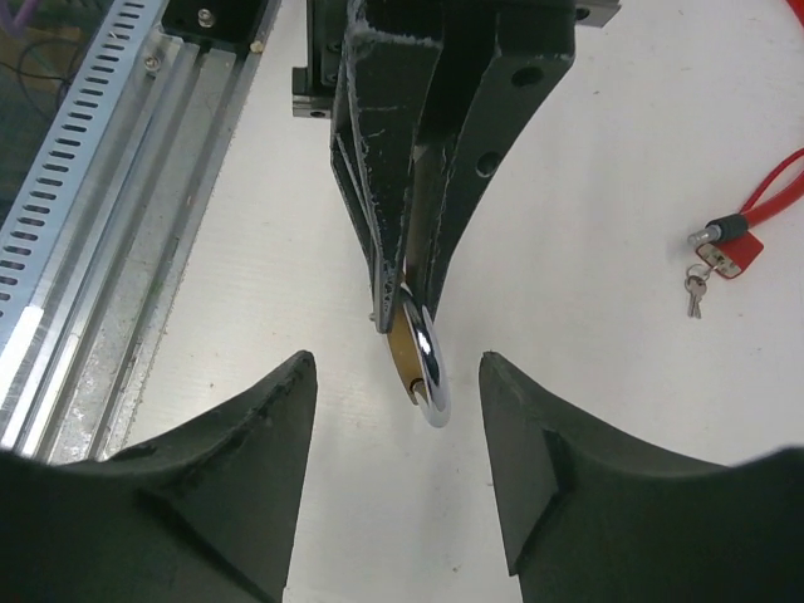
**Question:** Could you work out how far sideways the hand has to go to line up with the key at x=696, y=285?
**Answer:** 21.8 cm right.

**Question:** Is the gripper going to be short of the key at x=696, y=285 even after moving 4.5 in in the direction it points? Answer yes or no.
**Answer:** Yes.

